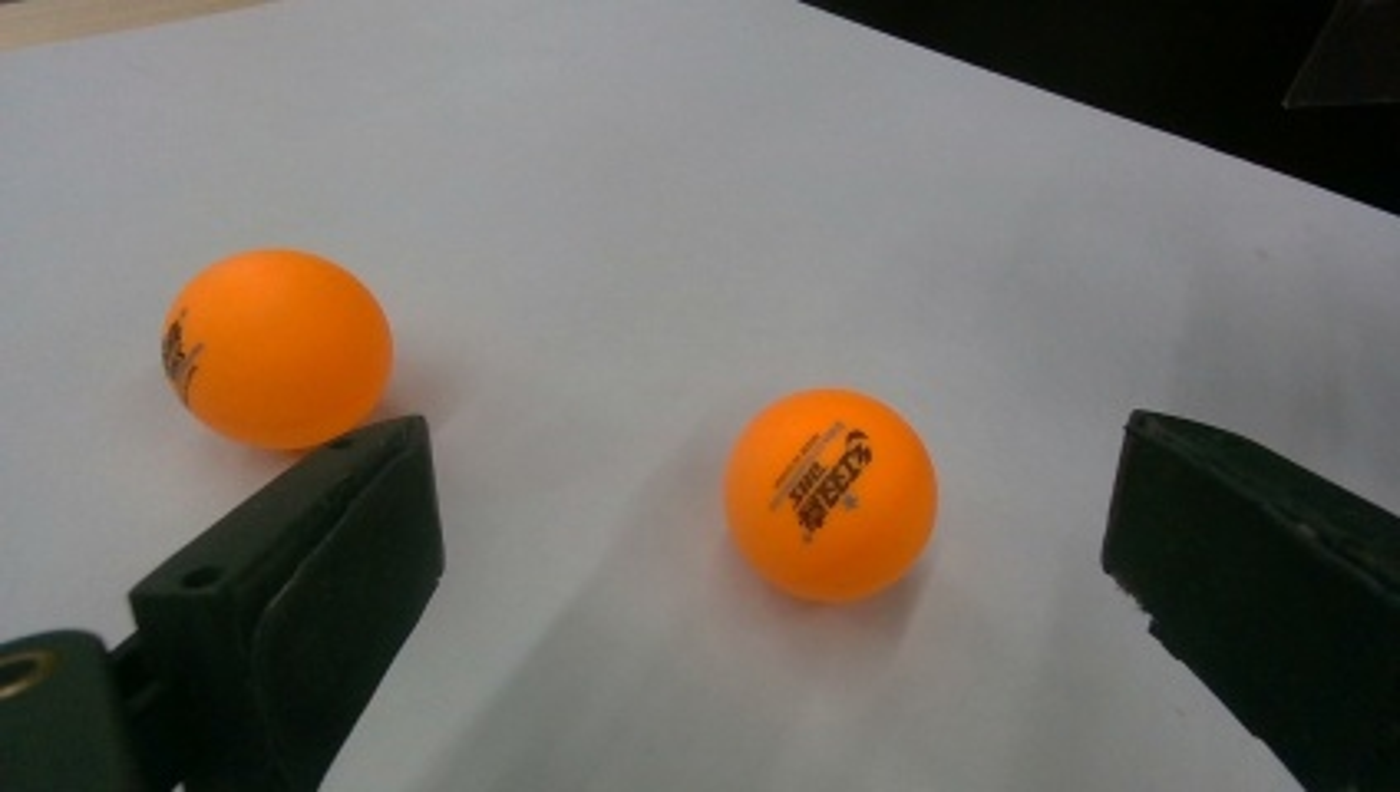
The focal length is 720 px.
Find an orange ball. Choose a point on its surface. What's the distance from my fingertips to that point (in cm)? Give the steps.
Where the fingertips would meet: at (765, 436), depth ≈ 11.2 cm
Orange ball: at (279, 341), depth ≈ 12.8 cm
Ahead = object depth − fingertip depth = 12.8 − 11.2 = 1.6 cm
Right of the fingertips ≈ -8.6 cm
Down from the fingertips ≈ -1.6 cm
Straight-line distance = √(ahead² + right² + down²) = √(1.6² + (-8.6)² + (-1.6)²) = 8.9 cm
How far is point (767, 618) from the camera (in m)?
0.139
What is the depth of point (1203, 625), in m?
0.070
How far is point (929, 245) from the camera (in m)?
0.242
